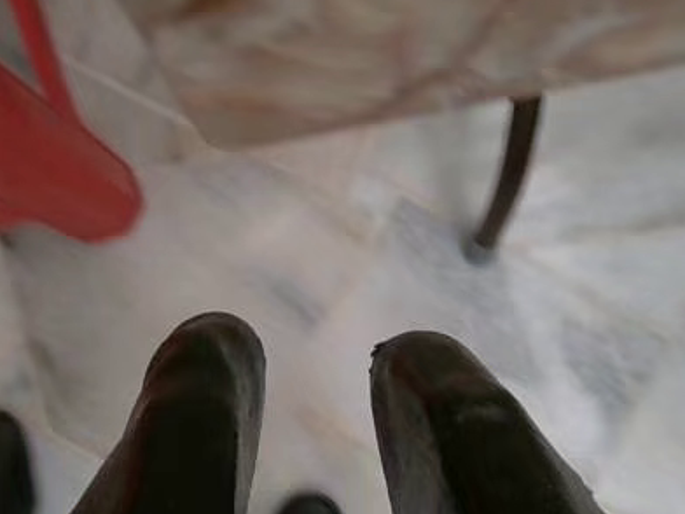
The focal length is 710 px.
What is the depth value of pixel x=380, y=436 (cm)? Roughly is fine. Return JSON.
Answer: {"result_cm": 10}
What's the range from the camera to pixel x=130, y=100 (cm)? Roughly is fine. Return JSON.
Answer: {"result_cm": 68}
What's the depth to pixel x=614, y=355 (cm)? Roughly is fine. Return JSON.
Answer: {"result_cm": 65}
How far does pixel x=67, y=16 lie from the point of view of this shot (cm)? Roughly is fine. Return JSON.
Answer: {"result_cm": 69}
